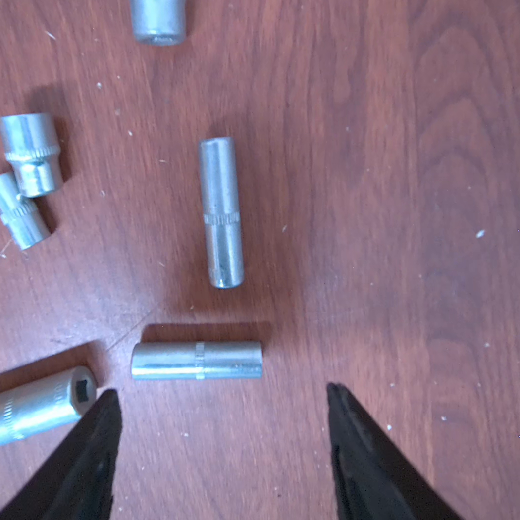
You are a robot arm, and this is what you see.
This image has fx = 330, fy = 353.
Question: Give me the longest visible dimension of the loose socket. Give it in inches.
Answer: 1.8 inches

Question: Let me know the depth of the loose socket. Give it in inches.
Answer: 4.5 inches

